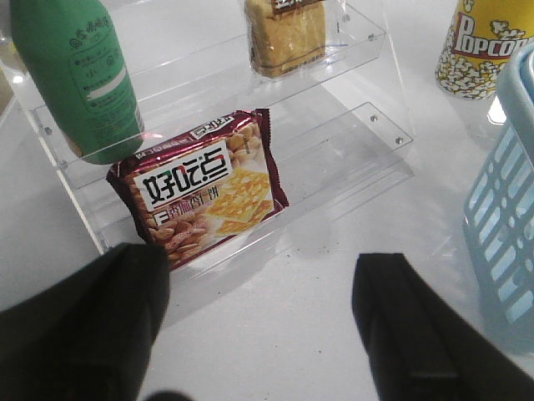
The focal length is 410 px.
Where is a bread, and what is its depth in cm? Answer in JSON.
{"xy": [285, 34], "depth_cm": 38.8}
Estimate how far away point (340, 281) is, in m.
0.40
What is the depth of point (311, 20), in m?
0.40
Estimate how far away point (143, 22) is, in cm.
67.0
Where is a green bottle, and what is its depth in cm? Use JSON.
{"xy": [74, 74], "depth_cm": 28.2}
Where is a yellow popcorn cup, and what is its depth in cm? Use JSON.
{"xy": [484, 50], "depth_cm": 49.9}
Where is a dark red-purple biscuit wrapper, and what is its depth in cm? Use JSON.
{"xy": [201, 189], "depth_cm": 35.3}
